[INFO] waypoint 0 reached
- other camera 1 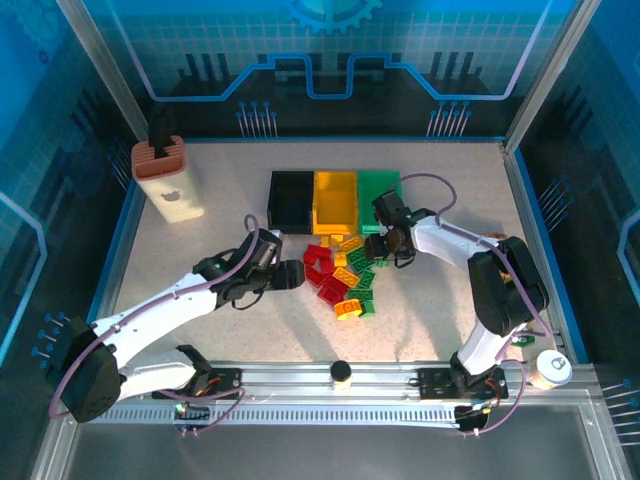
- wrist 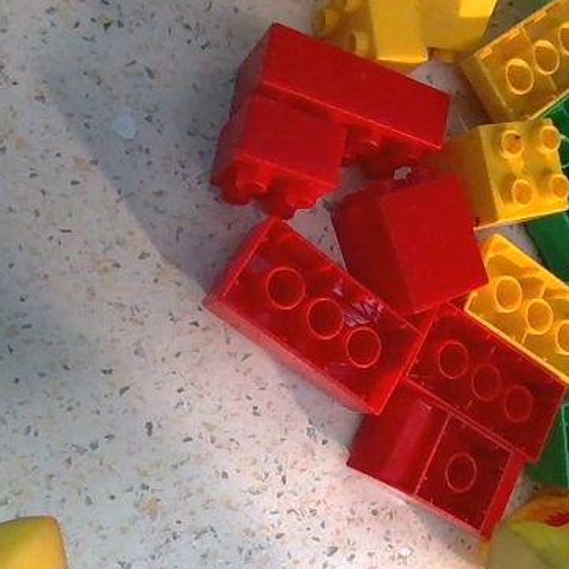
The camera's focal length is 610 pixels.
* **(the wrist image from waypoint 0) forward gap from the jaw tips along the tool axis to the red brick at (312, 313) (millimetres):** 104
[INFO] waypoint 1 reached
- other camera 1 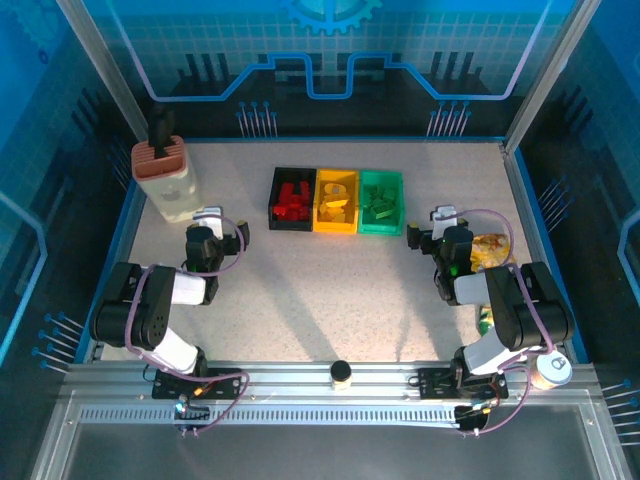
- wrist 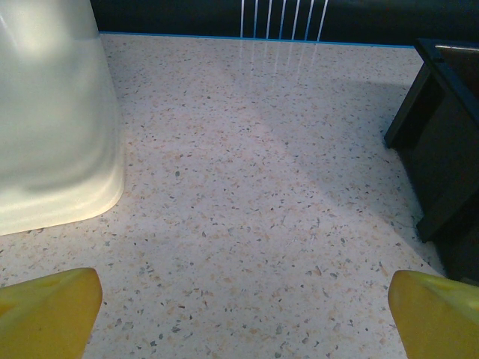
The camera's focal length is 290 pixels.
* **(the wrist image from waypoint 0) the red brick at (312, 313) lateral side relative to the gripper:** right
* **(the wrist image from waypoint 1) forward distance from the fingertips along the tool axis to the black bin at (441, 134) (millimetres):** 114
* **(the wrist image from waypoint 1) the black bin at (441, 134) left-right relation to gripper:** right
